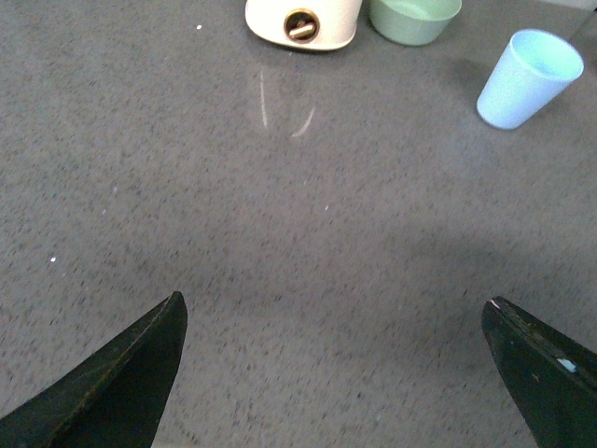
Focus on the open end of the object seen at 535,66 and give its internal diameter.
Roughly 2.8 inches
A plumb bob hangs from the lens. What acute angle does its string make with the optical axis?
Roughly 31°
